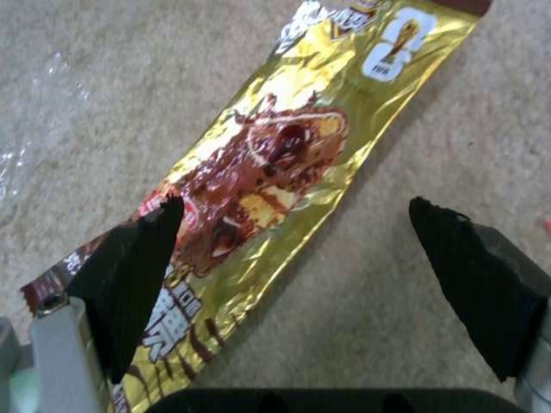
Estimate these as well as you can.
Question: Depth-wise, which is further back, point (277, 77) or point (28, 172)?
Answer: Point (28, 172)

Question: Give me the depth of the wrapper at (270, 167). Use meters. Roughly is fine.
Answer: 0.12 m

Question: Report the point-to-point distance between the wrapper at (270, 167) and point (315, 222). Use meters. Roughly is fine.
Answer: 0.03 m

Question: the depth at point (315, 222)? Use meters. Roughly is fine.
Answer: 0.11 m

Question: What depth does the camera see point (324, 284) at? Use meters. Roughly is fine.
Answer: 0.12 m

